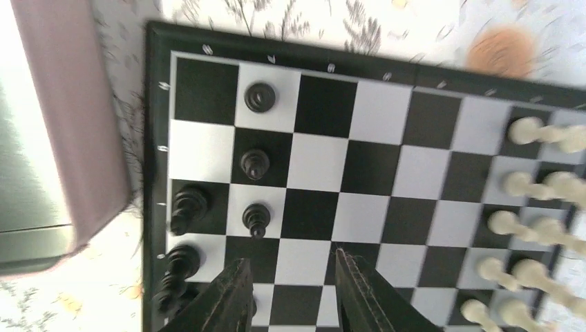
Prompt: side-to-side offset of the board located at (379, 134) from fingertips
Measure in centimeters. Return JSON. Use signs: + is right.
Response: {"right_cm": 4.4}

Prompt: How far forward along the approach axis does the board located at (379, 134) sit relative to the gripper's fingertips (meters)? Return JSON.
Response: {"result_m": 0.091}

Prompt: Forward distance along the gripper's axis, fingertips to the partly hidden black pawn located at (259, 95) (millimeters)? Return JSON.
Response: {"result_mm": 77}

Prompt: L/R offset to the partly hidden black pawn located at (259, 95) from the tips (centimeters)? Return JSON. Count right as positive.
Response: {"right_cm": -2.1}

